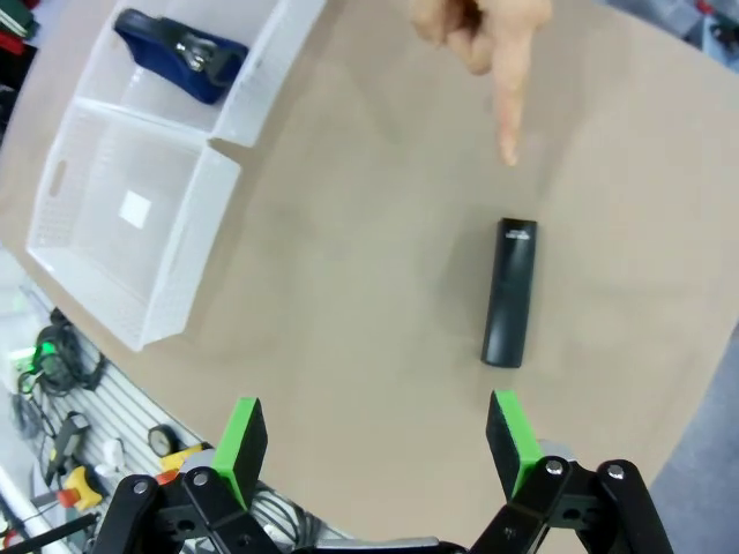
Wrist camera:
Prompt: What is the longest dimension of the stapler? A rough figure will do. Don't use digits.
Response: Eleven centimetres.

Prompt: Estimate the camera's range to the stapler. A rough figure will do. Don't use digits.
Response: Thirty centimetres.

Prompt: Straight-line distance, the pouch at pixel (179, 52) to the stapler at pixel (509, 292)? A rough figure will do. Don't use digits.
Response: Thirty-seven centimetres.

